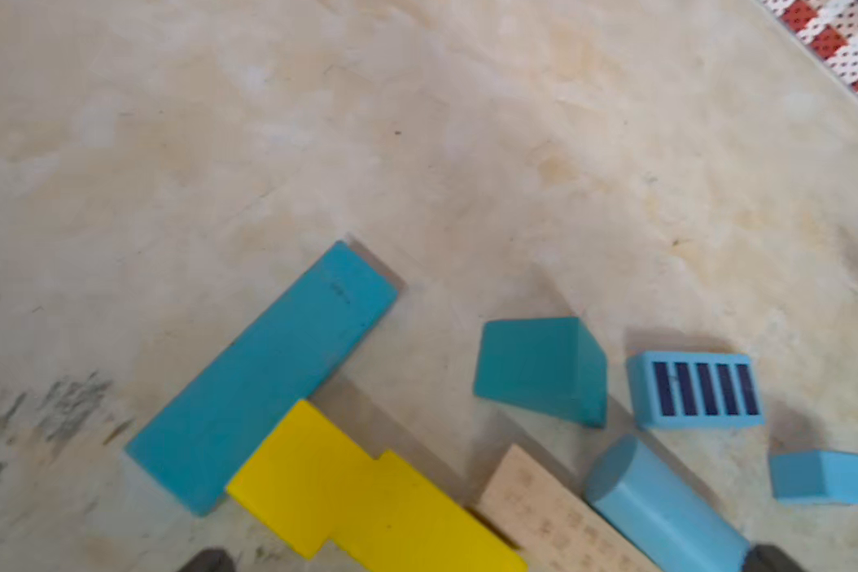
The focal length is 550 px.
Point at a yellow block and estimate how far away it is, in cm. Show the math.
Pixel: (300, 479)
Opposite edges: (262, 442), (346, 514)
Apparent size = sqrt((346 - 262)**2 + (514 - 442)**2) = 111 px
True size ~ 3.1 cm
Depth = focal length * true size / apparent size = 550 * 3.1 / 111 = 15.4 cm
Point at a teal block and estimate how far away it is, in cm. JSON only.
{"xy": [539, 360], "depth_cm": 20.5}
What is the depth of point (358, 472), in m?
0.161
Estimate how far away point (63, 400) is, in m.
0.168
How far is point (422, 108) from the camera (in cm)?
25.6
